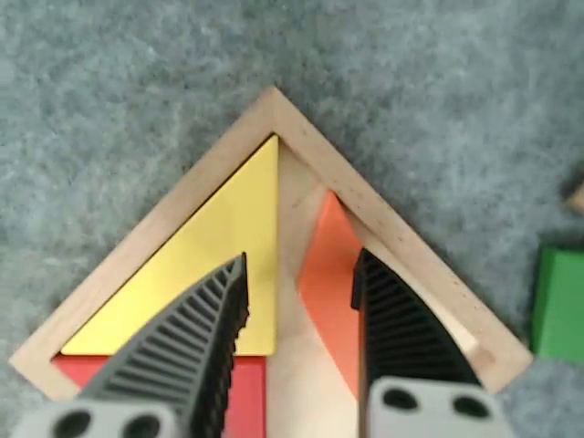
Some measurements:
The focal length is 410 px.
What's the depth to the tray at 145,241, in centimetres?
11.4 centimetres.
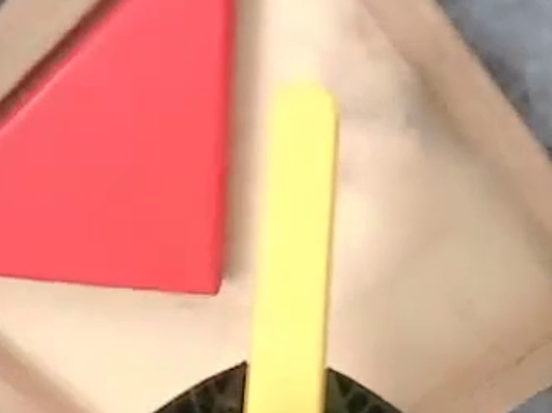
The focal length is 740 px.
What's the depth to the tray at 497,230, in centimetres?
14.5 centimetres.
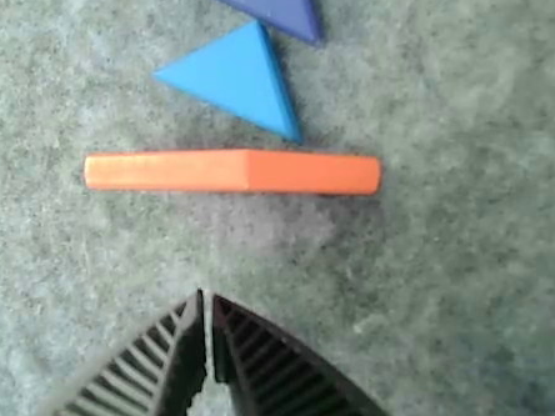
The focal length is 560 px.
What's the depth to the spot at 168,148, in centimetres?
18.4 centimetres.
